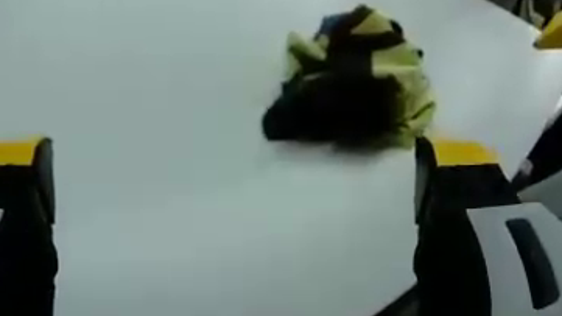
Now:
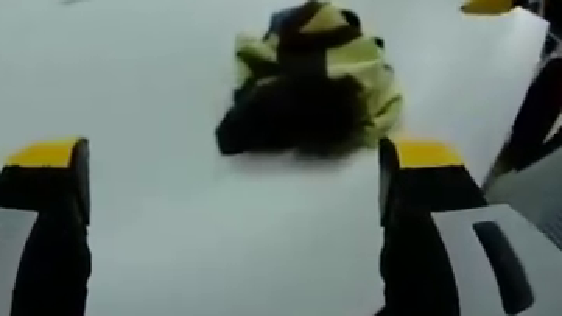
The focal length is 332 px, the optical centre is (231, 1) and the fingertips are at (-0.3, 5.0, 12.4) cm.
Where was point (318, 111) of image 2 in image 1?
[359, 108]
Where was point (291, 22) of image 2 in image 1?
[341, 26]
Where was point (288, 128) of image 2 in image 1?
[330, 122]
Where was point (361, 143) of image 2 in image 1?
[396, 143]
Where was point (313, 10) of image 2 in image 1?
[362, 15]
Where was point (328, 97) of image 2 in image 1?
[369, 96]
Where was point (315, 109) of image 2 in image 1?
[356, 106]
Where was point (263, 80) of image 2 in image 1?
[310, 75]
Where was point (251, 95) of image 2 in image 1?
[298, 89]
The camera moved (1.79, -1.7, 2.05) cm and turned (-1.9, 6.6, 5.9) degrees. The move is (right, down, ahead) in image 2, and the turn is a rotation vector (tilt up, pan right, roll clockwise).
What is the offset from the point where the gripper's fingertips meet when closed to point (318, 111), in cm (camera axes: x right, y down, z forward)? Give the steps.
In image 1: (359, 108)
Lens distortion: too large to triangulate
Depth by eye ≈ 26.8 cm
Right of the camera ≈ 7.5 cm
Down from the camera ≈ 9.4 cm
Offset = (right, down, depth) − fingertips = (7.5, 9.4, 26.8) − (-0.3, 5.0, 12.4) = (7.8, 4.4, 14.4) cm
Between the fingers? no
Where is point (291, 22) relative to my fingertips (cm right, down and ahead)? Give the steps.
In image 1: (341, 26)
Lens distortion: small
Corrected for the turn = (341, 26) rotated by (1.9, -6.6, -5.9) degrees = (301, 5)
Parallax in y = 5 − 22 = -17 px
Pixels from centre = 5 − 1 = 4 px
Depth = (focal length × move down − pixels from centre × move ahead) / parallax = (332 × (-1.7) − 4 × 2.05) / (-17) = (-564.4 − 8.2) / (-17) = -572.6 / (-17) = 33.7 cm
Right of the camera = (x − centre x) × depth / focal length = (291 − 231) × 33.7 / 332 = 6.1 cm
Down from the camera = (y − centre y) × depth / focal length = (22 − 1) × 33.7 / 332 = 2.1 cm
Offset = (right, down, depth) − fingertips = (6.1, 2.1, 33.7) − (-0.3, 5.0, 12.4) = (6.4, -2.9, 21.3) cm
Between the fingers? no
